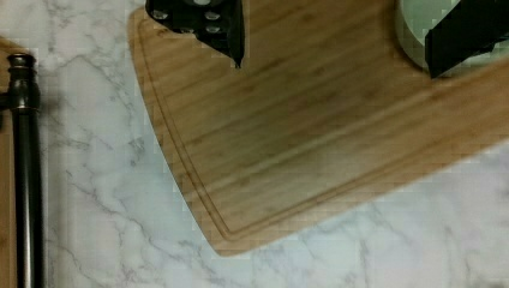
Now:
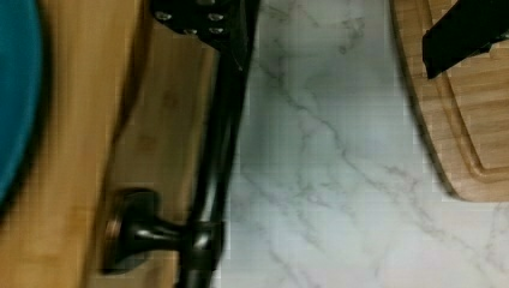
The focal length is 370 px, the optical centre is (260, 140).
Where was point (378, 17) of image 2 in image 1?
[152, 134]
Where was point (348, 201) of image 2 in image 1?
[159, 274]
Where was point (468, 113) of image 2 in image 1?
[215, 195]
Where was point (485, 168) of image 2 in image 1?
[231, 231]
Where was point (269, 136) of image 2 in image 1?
[95, 240]
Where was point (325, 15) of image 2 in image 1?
[116, 139]
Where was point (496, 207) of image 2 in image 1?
[251, 252]
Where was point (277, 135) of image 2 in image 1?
[101, 237]
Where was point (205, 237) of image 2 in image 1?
out of view
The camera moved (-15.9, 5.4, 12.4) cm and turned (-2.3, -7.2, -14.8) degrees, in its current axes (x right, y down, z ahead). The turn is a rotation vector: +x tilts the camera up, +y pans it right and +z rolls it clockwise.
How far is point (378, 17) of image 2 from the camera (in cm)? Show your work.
In image 1: (152, 134)
Lens distortion: small
Corrected for the turn = (152, 134) rotated by (2.3, 7.2, 14.8) degrees = (207, 99)
Disparity in x = 207 - 378 = -171 px
Pixels from centre = 207 - 260 = -53 px
Depth = (focal length * move right - pixels from centre * move ahead) / disparity = (370 * (-15.9) - (-53) * 12.4) / (-171) = (-5883 - (-657.2)) / (-171) = -5225.8 / (-171) = 30.6 cm
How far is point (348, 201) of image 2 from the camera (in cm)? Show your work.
In image 1: (159, 274)
Lens distortion: small
Corrected for the turn = (159, 274) rotated by (2.3, 7.2, 14.8) degrees = (181, 231)
Disparity in x = 181 - 348 = -167 px
Pixels from centre = 181 - 260 = -79 px
Depth = (focal length * move right - pixels from centre * move ahead) / disparity = (370 * (-15.9) - (-79) * 12.4) / (-167) = (-5883 - (-979.6)) / (-167) = -4903.4 / (-167) = 29.4 cm
